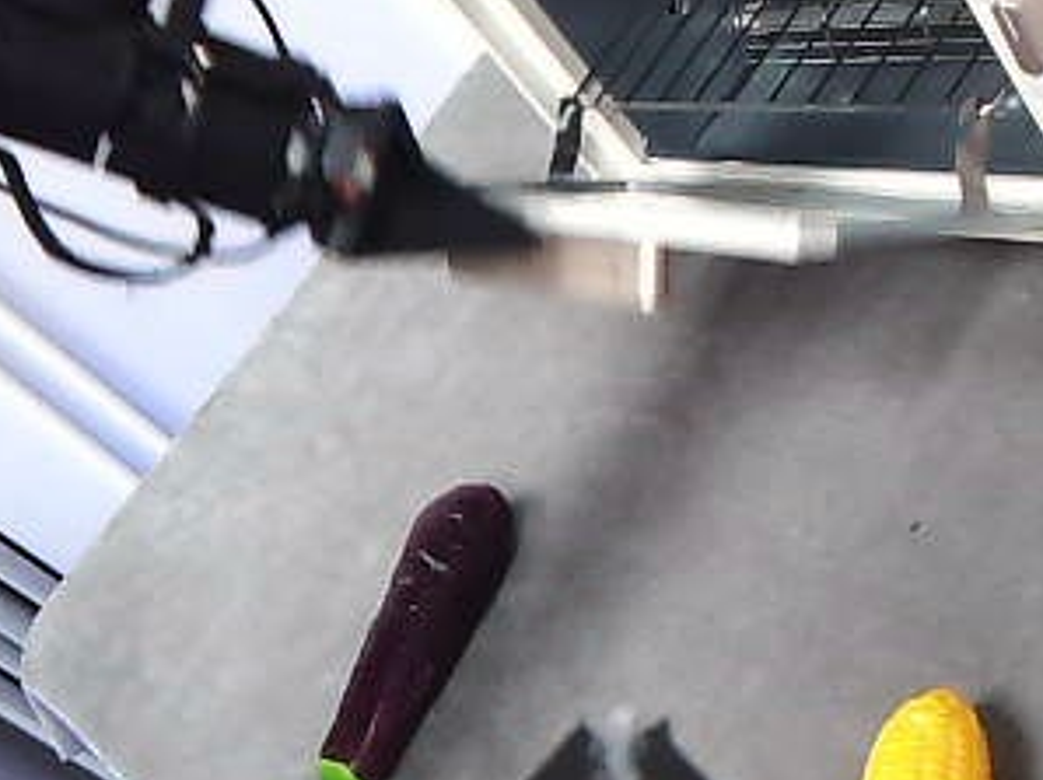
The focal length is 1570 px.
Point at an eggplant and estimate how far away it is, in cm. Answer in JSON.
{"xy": [404, 641], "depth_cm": 68.3}
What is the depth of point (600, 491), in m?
0.723
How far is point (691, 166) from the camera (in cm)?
75.1
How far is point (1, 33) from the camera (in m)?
0.497
